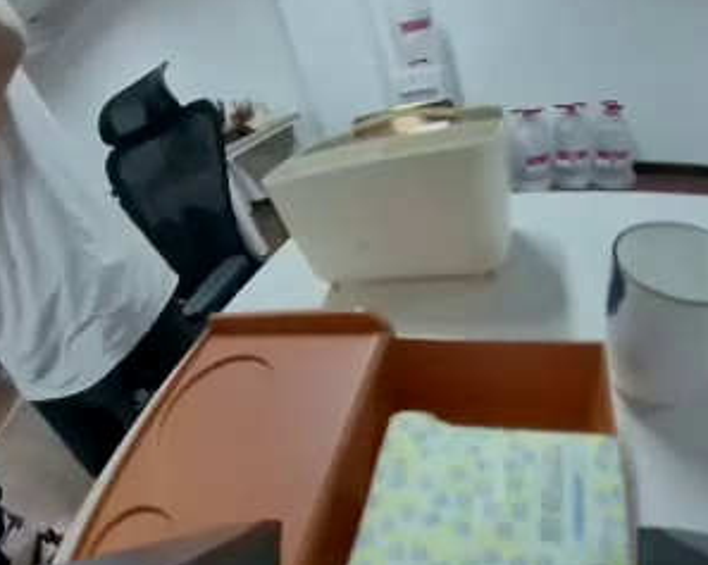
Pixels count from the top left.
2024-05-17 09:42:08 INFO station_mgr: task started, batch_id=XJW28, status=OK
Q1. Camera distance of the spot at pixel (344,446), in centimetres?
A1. 15.7 cm

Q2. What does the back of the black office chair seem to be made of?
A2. It seems to be made of mesh.

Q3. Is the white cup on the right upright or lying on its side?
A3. The cup is standing upright.

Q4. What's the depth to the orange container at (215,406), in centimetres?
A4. 21.1 cm

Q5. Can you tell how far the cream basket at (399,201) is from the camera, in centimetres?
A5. 29.6 cm

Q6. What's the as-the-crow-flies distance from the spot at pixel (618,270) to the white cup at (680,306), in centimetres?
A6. 3.7 cm

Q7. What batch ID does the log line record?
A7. XJW28

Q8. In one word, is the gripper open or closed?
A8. Open

